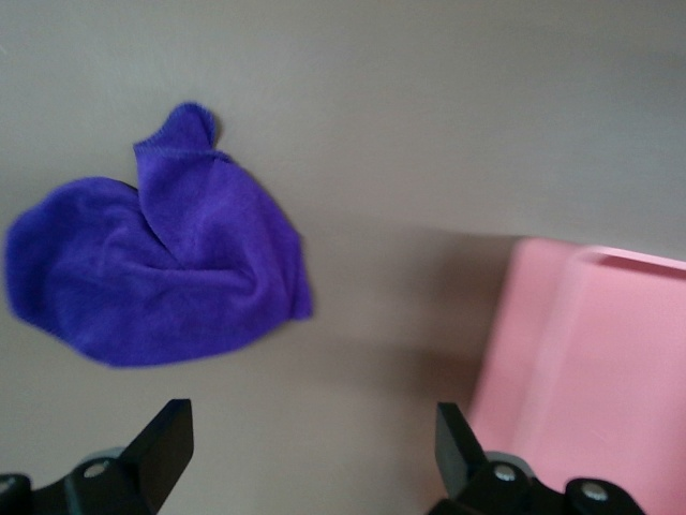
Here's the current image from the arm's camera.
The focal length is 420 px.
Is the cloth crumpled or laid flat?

crumpled

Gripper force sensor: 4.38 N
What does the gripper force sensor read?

The gripper force sensor reads 4.38 N.

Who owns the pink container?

I can't tell who owns it from the photo.

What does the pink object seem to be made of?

It seems to be made of plastic.

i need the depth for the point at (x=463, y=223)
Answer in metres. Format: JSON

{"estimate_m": 0.32}

